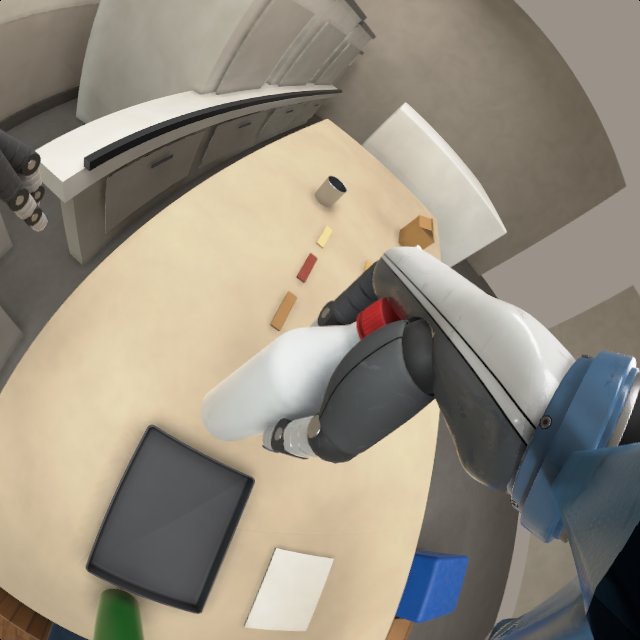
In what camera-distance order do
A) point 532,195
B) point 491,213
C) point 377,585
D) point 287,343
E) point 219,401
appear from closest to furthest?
point 287,343 → point 219,401 → point 377,585 → point 491,213 → point 532,195

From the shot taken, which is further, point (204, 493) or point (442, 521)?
point (442, 521)

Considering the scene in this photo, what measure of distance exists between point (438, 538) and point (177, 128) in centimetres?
336.5

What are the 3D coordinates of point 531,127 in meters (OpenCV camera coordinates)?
(3.390, -3.085, 2.627)

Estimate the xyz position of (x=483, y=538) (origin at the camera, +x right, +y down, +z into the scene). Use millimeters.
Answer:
(1935, 2585, 2063)

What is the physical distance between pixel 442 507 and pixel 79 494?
2.629 meters

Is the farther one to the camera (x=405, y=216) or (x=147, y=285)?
(x=405, y=216)

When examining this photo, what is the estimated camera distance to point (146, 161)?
95.7 centimetres

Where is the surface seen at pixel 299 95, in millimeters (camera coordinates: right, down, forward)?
(-176, -1933, 1782)

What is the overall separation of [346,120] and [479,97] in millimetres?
2264

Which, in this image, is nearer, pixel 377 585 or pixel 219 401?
pixel 219 401

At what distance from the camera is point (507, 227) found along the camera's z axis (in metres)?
4.105

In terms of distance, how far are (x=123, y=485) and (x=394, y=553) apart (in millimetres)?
710

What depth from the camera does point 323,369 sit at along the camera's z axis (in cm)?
15.4

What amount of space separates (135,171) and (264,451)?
4.239 feet

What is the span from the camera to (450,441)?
90.27 inches

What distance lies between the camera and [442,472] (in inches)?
80.97

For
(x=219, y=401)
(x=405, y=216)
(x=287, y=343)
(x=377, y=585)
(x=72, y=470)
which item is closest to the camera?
(x=287, y=343)

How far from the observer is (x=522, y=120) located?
262.1 centimetres

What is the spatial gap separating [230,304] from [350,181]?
976 millimetres

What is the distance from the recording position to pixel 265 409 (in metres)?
0.180

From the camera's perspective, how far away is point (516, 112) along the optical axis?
257.4 centimetres

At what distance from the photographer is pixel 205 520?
375mm
